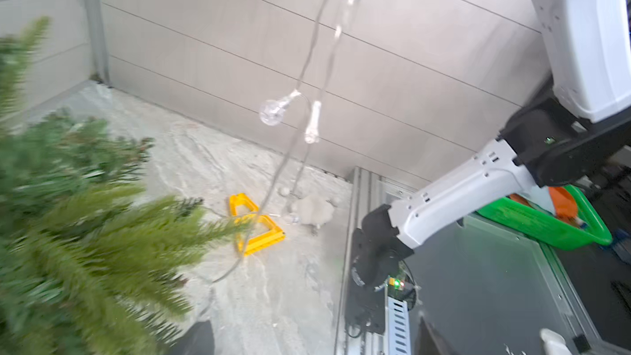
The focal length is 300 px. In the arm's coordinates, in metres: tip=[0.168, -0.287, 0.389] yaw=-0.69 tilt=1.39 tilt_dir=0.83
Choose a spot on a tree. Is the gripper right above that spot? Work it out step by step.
Tree: pixel (15, 204)
Going straight down, the gripper lands: below the image
Error right in the image ≈ -0.164 m
Error up in the image ≈ 0.081 m
Image right, in the arm's axes = (cos(yaw), sin(yaw)) = (cos(-0.69), sin(-0.69)) = (0.771, -0.637)
Image up, in the arm's axes = (-sin(yaw), cos(yaw)) = (0.637, 0.771)
Move = error right × image right + error up × image up = -0.164 × (0.771, -0.637) + 0.081 × (0.637, 0.771) = (-0.075, 0.167) m
Goal = tip + move = (0.168, -0.287) + (-0.075, 0.167) = (0.093, -0.120) m
Length of the move = √((-0.075)² + 0.167²) = 0.183 m
Lined up (within 0.02 m)? 0.183 ≥ 0.02, so no
